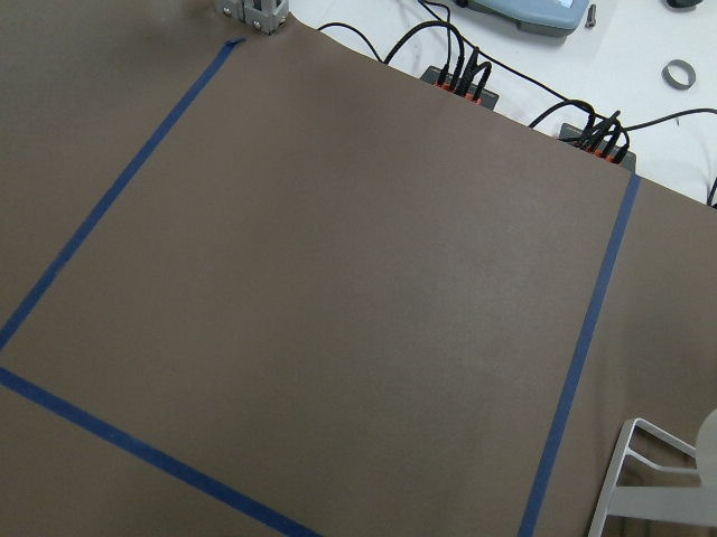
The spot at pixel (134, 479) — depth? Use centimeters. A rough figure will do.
approx. 35 cm

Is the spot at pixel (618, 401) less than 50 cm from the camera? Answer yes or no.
yes

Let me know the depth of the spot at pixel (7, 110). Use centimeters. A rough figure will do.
approx. 45 cm

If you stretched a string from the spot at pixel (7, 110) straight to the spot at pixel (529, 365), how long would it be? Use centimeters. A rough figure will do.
approx. 49 cm

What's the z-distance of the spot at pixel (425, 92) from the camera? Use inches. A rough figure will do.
approx. 20 in

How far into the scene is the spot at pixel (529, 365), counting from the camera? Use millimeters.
approx. 404 mm

